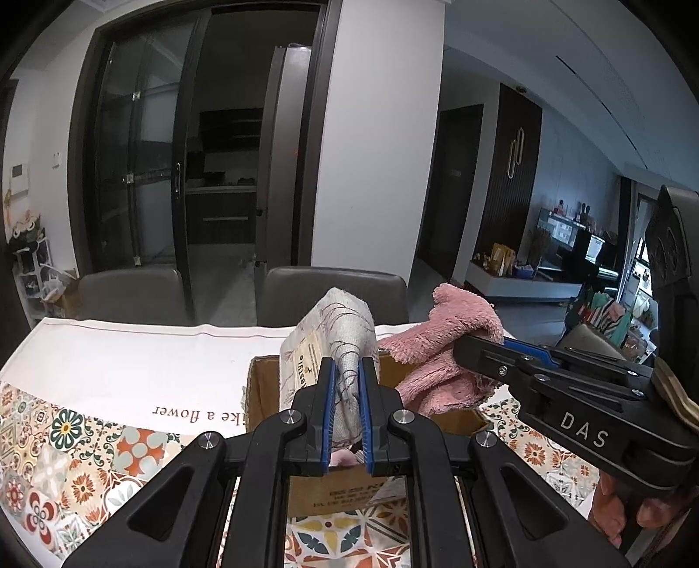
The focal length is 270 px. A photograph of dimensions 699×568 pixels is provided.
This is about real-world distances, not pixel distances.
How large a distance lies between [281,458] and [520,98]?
3.194 m

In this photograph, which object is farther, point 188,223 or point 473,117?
point 188,223

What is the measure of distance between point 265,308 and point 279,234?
956mm

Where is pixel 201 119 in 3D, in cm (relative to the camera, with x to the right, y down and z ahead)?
(-180.0, -221.7, 243.4)

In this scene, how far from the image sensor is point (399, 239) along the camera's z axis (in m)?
1.450

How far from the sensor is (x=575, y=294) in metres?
2.559

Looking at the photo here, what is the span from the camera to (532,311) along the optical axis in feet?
8.128

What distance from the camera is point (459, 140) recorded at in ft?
8.306

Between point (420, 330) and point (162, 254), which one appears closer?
point (420, 330)

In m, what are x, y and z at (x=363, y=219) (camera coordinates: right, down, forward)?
(0.088, -0.407, 1.356)

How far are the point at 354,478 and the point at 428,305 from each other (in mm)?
2309

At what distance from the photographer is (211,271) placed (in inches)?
95.69

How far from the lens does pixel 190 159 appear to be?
2.795 meters

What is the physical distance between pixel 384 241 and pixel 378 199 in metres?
0.239

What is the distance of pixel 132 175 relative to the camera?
102.9 centimetres

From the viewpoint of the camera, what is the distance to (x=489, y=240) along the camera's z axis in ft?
8.015

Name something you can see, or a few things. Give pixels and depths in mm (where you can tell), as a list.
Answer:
- grey printed cloth (336,336): 131 mm
- cardboard box (261,385): 305 mm
- table (130,358): 420 mm
- tile-pattern tablecloth (65,463)

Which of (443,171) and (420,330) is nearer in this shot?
(420,330)
